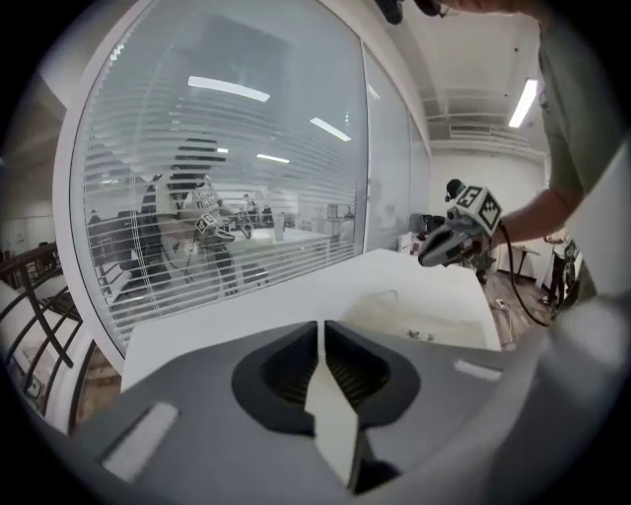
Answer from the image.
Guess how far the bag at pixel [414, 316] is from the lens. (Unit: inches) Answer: It's roughly 11.5 in from the lens.
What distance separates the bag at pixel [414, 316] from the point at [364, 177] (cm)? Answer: About 70.9 cm, straight-line.
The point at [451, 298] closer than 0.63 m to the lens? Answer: yes
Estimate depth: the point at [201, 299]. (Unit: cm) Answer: It's roughly 32.2 cm from the lens.
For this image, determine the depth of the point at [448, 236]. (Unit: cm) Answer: I'd say 25.3 cm.
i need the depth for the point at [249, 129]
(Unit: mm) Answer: Its depth is about 331 mm.
